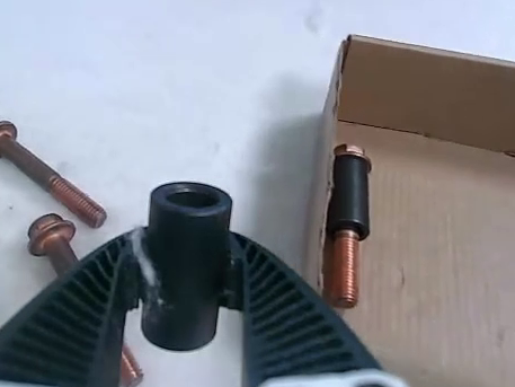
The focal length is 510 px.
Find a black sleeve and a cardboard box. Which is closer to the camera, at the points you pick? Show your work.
Black sleeve: at (188, 218), depth ≈ 11.5 cm
Cardboard box: at (429, 93), depth ≈ 26.3 cm
Depths: 11.5 < 26.3
Closer to the camera: black sleeve
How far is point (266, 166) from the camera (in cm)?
27.2
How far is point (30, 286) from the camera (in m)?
0.223
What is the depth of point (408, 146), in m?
0.283
